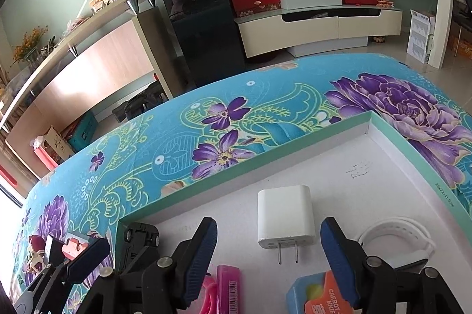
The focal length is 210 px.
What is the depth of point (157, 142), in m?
0.268
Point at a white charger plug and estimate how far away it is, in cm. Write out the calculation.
Pixel: (286, 218)
Edges: (257, 226), (314, 223)
Size in the image = sqrt((314 - 257)**2 + (226 - 223)**2) = 57 px
Physical size ~ 4.1 cm
Distance from the camera = focal length * physical size / size in the image = 210 * 4.1 / 57 = 15.1 cm
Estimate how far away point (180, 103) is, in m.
0.314
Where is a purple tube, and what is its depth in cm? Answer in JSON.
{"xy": [229, 312], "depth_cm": 12.1}
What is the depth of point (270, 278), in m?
0.144
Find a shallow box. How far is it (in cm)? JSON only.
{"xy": [255, 169], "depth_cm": 19.2}
